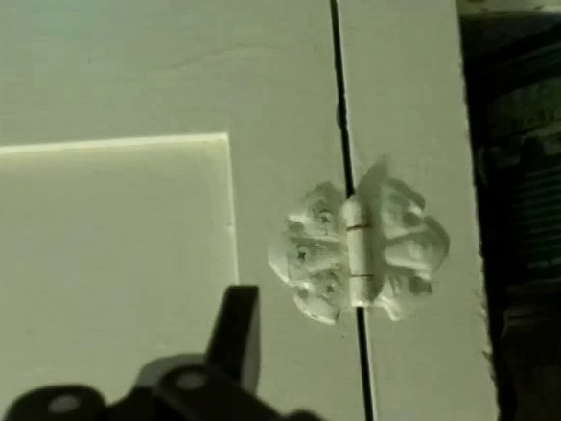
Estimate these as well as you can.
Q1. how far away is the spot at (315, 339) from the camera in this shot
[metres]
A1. ~0.250 metres

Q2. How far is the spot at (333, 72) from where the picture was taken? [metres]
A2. ~0.264 metres

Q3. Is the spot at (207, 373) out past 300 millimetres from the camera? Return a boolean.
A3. false

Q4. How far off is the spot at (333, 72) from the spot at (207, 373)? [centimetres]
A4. ~17.0 centimetres

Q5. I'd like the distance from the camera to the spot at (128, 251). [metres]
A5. ~0.259 metres

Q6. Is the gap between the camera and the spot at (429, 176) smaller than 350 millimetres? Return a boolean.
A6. true

